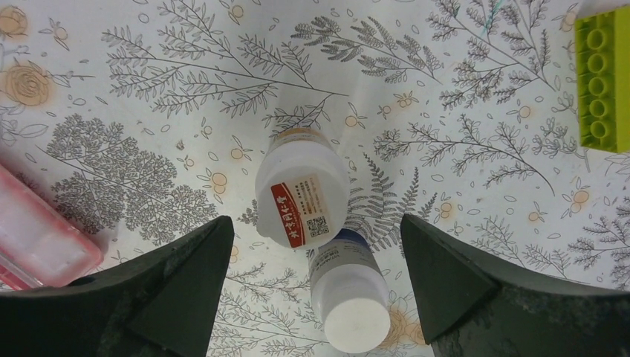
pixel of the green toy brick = (602, 78)
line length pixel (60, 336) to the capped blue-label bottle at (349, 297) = 144 millimetres
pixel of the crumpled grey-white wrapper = not visible
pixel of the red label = (303, 197)
